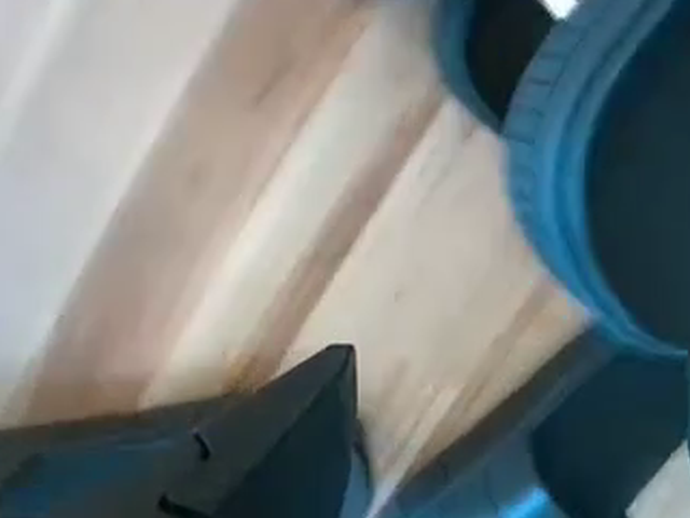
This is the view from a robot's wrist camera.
closest between the spot at pixel (512, 236) and the spot at pixel (309, 20): The spot at pixel (309, 20)
true distance the spot at pixel (417, 404) to the spot at pixel (451, 184): 11.1 centimeters
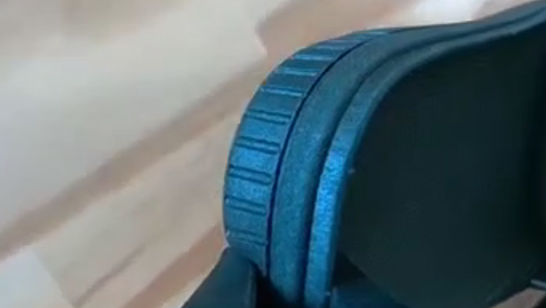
closest between the spot at pixel (316, 158) and the spot at pixel (87, 132): The spot at pixel (316, 158)
true distance the spot at pixel (87, 132) to the spot at pixel (207, 175): 4.8 centimeters
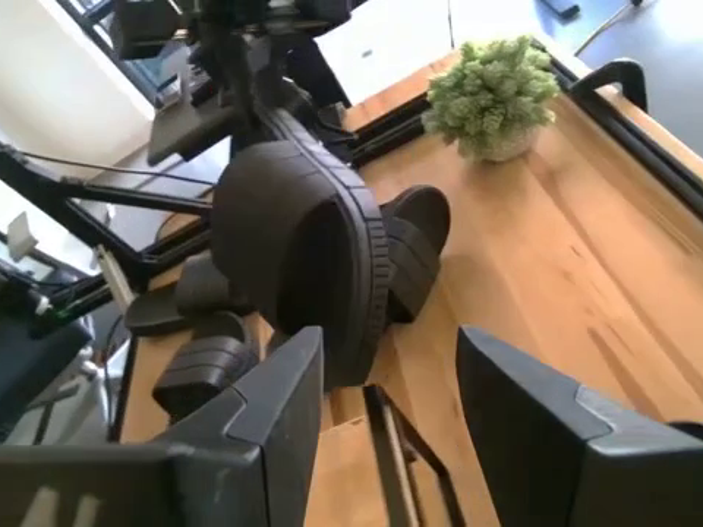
closest between the spot at pixel (274, 193) and the spot at pixel (32, 413): The spot at pixel (274, 193)
true distance the spot at pixel (120, 155) to the spot at pixel (32, 413): 205.2 centimeters
